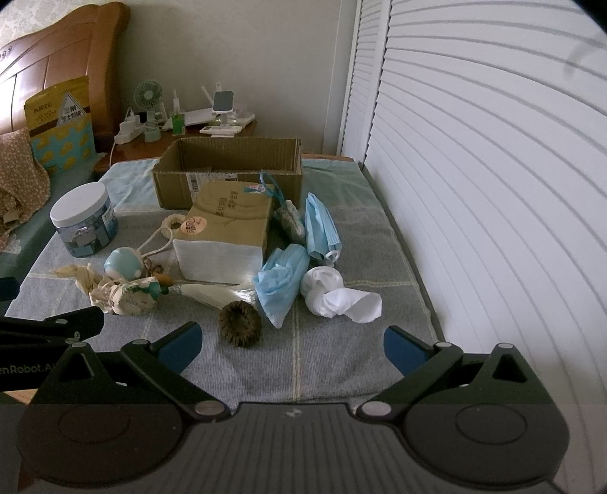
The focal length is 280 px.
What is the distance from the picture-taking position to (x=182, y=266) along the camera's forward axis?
290 millimetres

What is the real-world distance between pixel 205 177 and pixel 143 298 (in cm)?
19.8

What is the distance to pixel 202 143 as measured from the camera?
0.458 meters

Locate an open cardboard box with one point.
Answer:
(227, 171)

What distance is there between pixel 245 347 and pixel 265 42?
1004 millimetres

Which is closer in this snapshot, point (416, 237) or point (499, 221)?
point (499, 221)

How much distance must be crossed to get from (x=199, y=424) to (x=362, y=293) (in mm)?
210

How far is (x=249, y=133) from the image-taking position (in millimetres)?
866

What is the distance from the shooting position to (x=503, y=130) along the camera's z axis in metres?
0.175

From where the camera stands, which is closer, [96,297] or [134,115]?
[96,297]

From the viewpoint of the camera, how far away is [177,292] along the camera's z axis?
29.3cm

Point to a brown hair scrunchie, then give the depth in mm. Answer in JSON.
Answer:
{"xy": [239, 324], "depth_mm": 256}

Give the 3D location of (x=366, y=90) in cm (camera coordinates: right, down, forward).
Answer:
(20.3, -47.8, 67.4)

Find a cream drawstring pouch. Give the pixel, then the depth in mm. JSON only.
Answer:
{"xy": [128, 300], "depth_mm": 230}

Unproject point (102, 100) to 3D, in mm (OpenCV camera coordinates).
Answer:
(-654, -547, 680)

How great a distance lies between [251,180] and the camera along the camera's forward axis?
0.373 metres

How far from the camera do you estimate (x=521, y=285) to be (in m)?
0.167

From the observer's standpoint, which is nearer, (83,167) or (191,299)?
(191,299)

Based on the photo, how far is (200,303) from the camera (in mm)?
283

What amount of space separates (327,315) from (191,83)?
3.353 feet
